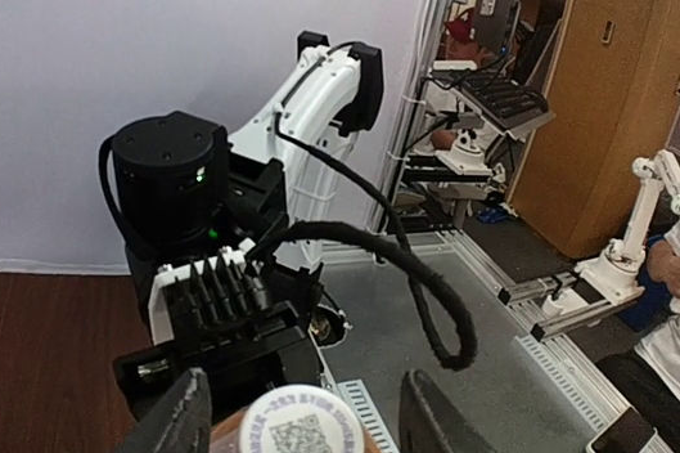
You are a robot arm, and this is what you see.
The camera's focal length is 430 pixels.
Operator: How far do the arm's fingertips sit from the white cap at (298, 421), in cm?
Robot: Around 0.8 centimetres to the white cap at (298, 421).
